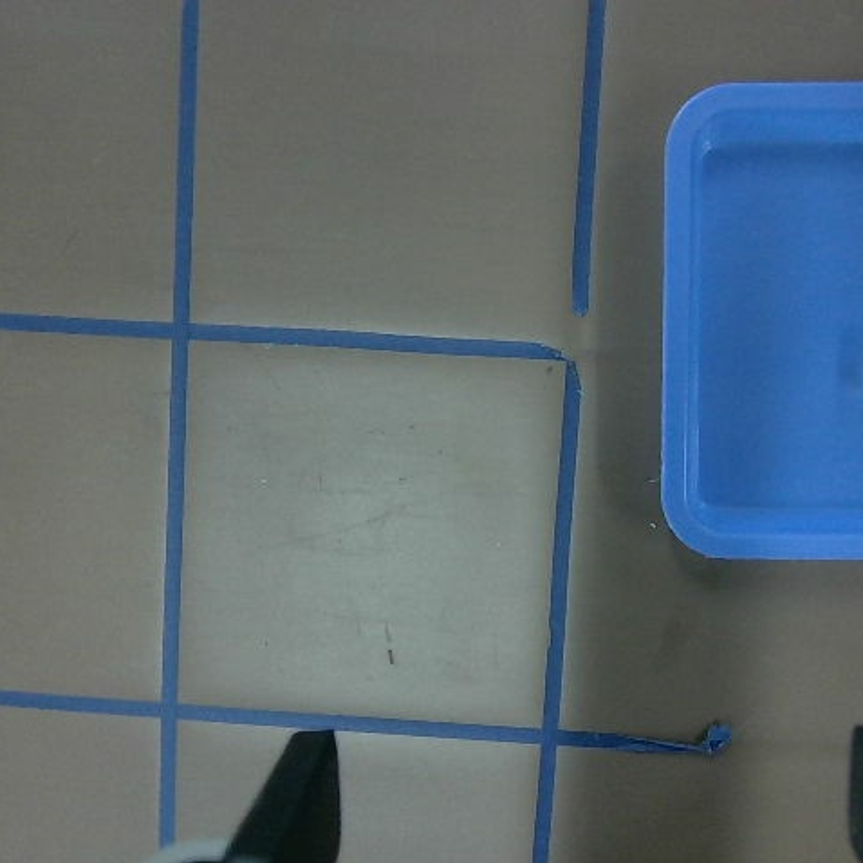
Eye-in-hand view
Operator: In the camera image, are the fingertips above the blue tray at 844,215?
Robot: No.
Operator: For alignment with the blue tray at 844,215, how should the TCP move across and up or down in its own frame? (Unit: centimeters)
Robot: 17.0 cm to the right, then 15.1 cm up.
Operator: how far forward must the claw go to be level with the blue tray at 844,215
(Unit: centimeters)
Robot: 34.7 cm.
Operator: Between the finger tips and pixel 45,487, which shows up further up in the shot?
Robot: Pixel 45,487.
